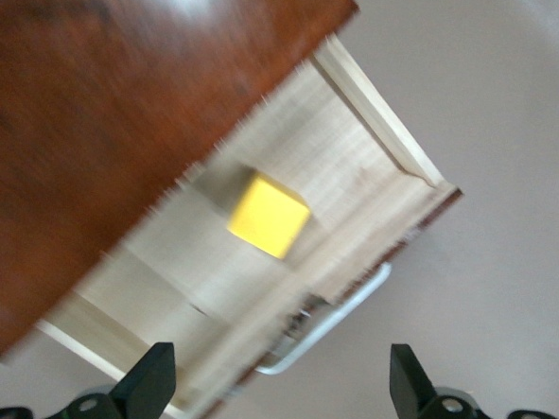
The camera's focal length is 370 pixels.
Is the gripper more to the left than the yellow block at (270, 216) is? no
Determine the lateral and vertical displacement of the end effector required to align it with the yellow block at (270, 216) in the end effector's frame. You'd move 1 inch to the left and 2 inches up.
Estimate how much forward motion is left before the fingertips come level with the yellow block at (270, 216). About 6 inches, forward only.
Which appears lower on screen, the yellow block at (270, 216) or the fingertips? The fingertips are lower in the image.
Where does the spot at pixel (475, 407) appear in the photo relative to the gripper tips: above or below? In the photo, the spot at pixel (475, 407) is below the gripper tips.
